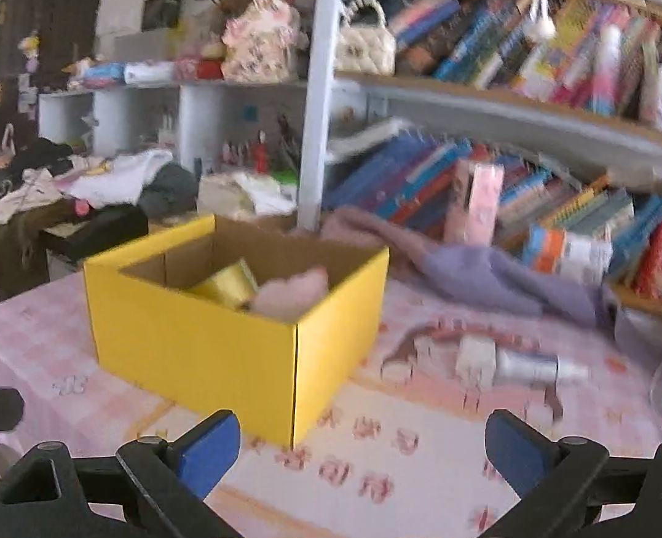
**I need to know if the tabletop cloth at 376,464 is closer than 0.8 m to the camera.**
yes

**How far away does the spot at 468,254 sit from the point where this was shot? Use a full sentence.**
Looking through the camera, the spot at 468,254 is about 0.668 m away.

**The spot at 564,511: less than 0.1 m from camera?**
yes

**farther from camera: the spot at 56,149 or the spot at 279,427? Use a full sentence.**
In terms of distance to the camera, between the spot at 56,149 and the spot at 279,427 the larger belongs to the spot at 56,149.

**Is the spot at 23,174 less than 0.51 m away from where the picture was taken?**
no

**If I drew a straight line from the spot at 279,427 to the tabletop cloth at 376,464, how long would it be? Use a full sentence.**
From the spot at 279,427 to the tabletop cloth at 376,464 it is 0.084 m.

